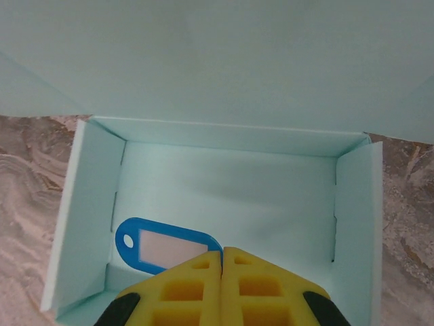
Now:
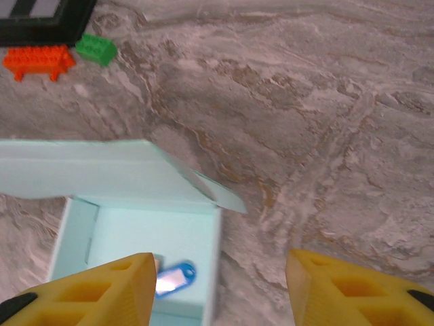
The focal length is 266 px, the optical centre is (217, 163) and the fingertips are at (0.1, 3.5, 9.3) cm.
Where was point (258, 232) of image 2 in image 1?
[405, 187]
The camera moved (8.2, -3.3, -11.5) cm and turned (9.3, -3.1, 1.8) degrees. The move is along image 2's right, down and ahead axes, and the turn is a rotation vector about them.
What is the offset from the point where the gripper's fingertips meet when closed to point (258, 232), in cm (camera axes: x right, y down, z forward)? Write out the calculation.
Same point in image 1: (405, 187)
Lens distortion: small
With the camera's turn undone = (405, 187) rotated by (-9.3, 3.1, -1.8) degrees = (435, 227)
Disparity in x = 435 - 258 = 177 px
Pixels from centre = 435 - 217 = 218 px
Depth = (focal length × move right - pixels from centre × move ahead) / disparity = (266 × 8.2 - 218 × (-11.5)) / 177 = (2181.2 - (-2507)) / 177 = 4688.2 / 177 = 26.5 cm
Right of the camera = (x - centre x) × depth / focal length = (258 - 217) × 26.5 / 266 = 4.1 cm
Down from the camera = (y - centre y) × depth / focal length = (232 - 163) × 26.5 / 266 = 6.9 cm
Offset = (right, down, depth) - fingertips = (4.1, 6.9, 26.5) - (0.1, 3.5, 9.3) = (4.0, 3.4, 17.2) cm
Would closing now pinch that exact spot? no
